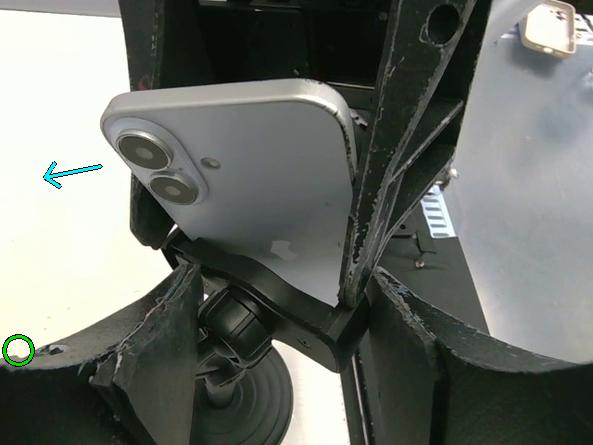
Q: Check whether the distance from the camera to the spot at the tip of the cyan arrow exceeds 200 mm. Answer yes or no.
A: Yes.
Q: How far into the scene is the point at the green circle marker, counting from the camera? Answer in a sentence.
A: The depth of the point at the green circle marker is 306 mm.
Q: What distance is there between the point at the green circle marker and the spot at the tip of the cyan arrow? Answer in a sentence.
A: The straight-line distance between the point at the green circle marker and the spot at the tip of the cyan arrow is 165 mm.
